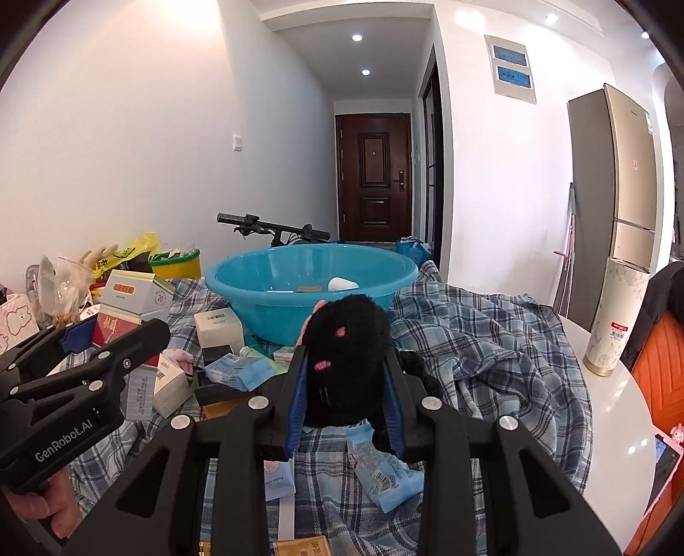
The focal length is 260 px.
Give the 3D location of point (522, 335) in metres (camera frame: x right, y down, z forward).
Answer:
(0.301, 0.082, 0.354)

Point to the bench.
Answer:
(616, 411)

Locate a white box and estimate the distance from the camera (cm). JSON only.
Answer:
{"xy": [218, 327], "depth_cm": 31.6}

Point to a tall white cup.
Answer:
(616,317)

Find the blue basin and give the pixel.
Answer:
(308,291)

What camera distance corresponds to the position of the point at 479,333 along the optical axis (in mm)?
363

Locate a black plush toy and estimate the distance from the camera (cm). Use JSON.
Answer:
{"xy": [346, 355], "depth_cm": 10.6}

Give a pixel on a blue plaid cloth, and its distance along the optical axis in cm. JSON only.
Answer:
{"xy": [483, 342], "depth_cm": 28.8}

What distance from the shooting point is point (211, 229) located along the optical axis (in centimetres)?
120.3

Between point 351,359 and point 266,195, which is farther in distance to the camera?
point 266,195

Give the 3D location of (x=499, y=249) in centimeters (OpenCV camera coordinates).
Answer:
(103.9, -23.4, 148.6)

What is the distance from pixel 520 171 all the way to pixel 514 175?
1.91 inches

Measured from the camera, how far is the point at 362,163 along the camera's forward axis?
3887 mm

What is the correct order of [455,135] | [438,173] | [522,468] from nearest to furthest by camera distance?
[522,468], [455,135], [438,173]

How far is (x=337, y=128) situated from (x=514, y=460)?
4510 mm

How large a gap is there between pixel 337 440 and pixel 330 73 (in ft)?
11.671

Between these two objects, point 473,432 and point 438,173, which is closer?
point 473,432

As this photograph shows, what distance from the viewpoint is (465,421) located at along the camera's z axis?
0.064 meters

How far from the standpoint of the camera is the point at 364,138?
3727 millimetres

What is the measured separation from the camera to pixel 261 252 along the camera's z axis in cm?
53.8

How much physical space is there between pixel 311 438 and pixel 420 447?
7.68 inches

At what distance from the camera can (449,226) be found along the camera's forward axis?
62.76 inches

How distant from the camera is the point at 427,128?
2.639 meters
